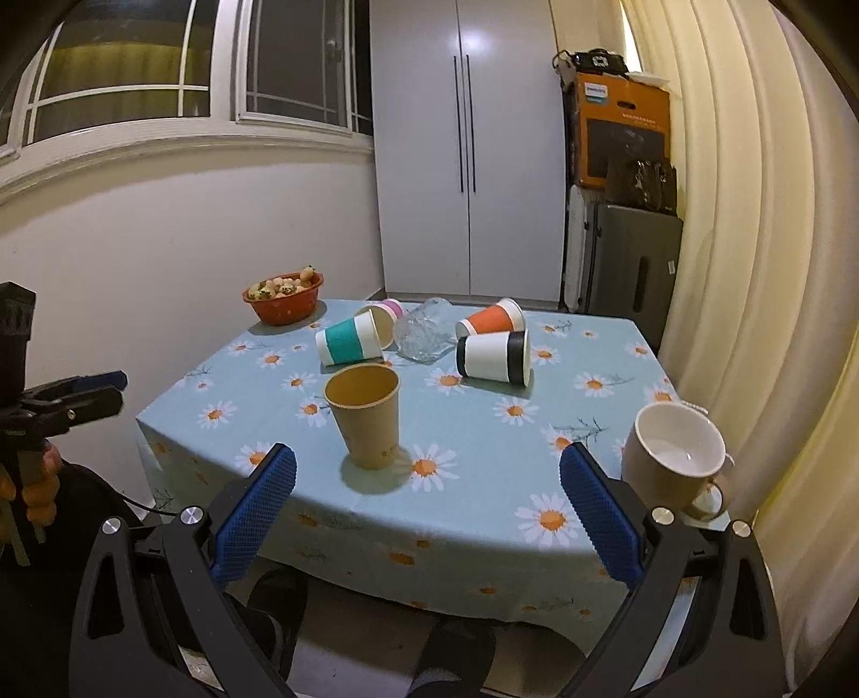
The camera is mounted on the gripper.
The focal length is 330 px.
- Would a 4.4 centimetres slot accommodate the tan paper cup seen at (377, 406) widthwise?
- Nope
